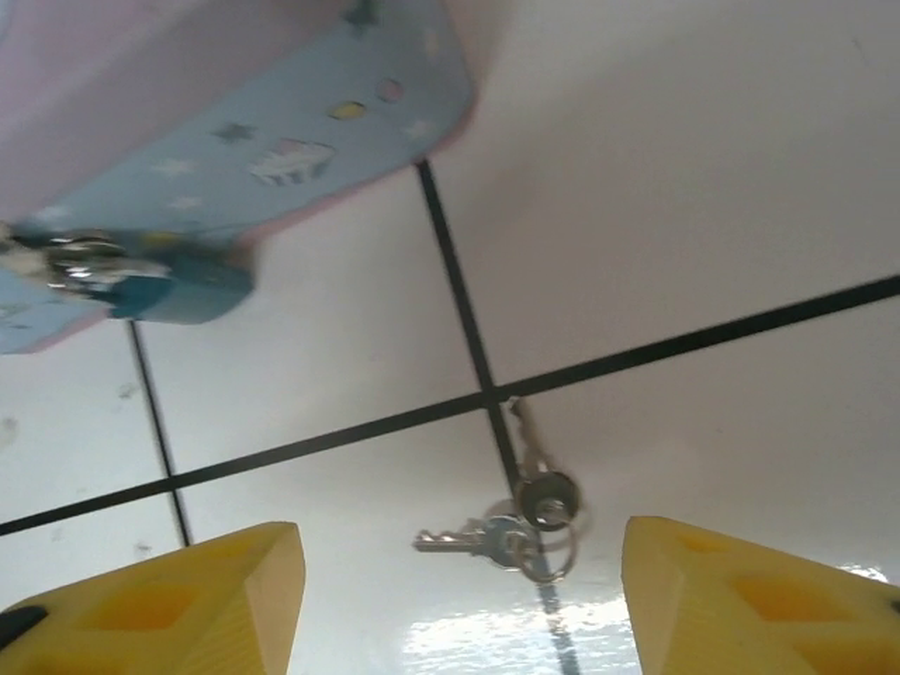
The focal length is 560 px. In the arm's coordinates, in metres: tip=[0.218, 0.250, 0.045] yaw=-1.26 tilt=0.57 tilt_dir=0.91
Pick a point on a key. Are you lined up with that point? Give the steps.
Key: at (492, 540)
Where the gripper would land: (515, 493)
Gap right in the picture ≈ -0.006 m
Gap up in the picture ≈ -0.012 m
Picture right, in the arm's axes = (cos(yaw), sin(yaw)) = (cos(-1.26), sin(-1.26)) = (0.306, -0.952)
Picture up, in the arm's axes = (-sin(yaw), cos(yaw)) = (0.952, 0.306)
Move = gap right × picture right + gap up × picture up = -0.006 × (0.306, -0.952) + (-0.012) × (0.952, 0.306) = (-0.013, 0.002) m
Target = tip + move = (0.218, 0.250) + (-0.013, 0.002) = (0.205, 0.252) m
Distance to move = √((-0.013)² + 0.002²) = 0.013 m
Lined up (within 0.02 m)? 0.013 < 0.02, so yes
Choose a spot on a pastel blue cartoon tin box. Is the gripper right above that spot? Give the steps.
Pastel blue cartoon tin box: at (173, 130)
Where the gripper would land: (515, 493)
Gap right in the picture ≈ -0.037 m
Gap up in the picture ≈ 0.068 m
Picture right, in the arm's axes = (cos(yaw), sin(yaw)) = (cos(-1.26), sin(-1.26)) = (0.306, -0.952)
Picture up, in the arm's axes = (-sin(yaw), cos(yaw)) = (0.952, 0.306)
Move = gap right × picture right + gap up × picture up = -0.037 × (0.306, -0.952) + 0.068 × (0.952, 0.306) = (0.053, 0.056) m
Target = tip + move = (0.218, 0.250) + (0.053, 0.056) = (0.271, 0.306) m
Distance to move = √(0.053² + 0.056²) = 0.077 m
Lined up (within 0.02 m)? 0.077 ≥ 0.02, so no
